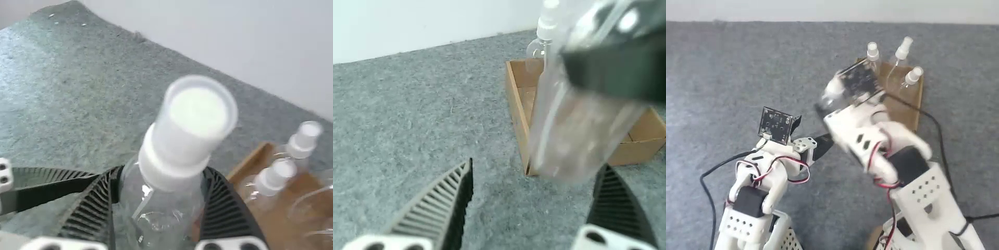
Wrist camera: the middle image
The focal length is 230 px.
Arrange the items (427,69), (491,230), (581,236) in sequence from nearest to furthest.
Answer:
(581,236), (491,230), (427,69)

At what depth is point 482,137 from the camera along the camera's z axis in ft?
1.121

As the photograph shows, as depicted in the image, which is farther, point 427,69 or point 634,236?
point 427,69

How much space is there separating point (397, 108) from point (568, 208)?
29.9 centimetres

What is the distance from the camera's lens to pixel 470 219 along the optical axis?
10.45 inches

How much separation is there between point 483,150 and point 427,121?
10.8cm

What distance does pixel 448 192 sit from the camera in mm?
97

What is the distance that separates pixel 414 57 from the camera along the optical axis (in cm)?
47.5

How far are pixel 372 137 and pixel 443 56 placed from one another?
0.713ft

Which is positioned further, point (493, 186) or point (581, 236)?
point (493, 186)

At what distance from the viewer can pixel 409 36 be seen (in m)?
0.508

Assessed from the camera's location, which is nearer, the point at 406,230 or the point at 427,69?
the point at 406,230

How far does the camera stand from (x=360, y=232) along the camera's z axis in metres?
0.259

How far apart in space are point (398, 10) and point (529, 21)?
28.7 cm

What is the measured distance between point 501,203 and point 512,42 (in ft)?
1.168

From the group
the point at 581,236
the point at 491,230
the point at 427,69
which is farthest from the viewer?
the point at 427,69

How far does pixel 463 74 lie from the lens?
44.0 centimetres

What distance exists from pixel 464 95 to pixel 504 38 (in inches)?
7.58

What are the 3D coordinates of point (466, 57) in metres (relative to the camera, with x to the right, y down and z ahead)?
(-0.066, -0.141, 0.476)

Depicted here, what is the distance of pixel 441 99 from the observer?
0.397m

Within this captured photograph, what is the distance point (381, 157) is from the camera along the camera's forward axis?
0.329m

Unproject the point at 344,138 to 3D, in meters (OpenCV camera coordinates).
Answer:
(-0.231, 0.017, 0.352)

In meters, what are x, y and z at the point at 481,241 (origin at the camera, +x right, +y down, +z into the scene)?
(-0.018, 0.121, 0.249)
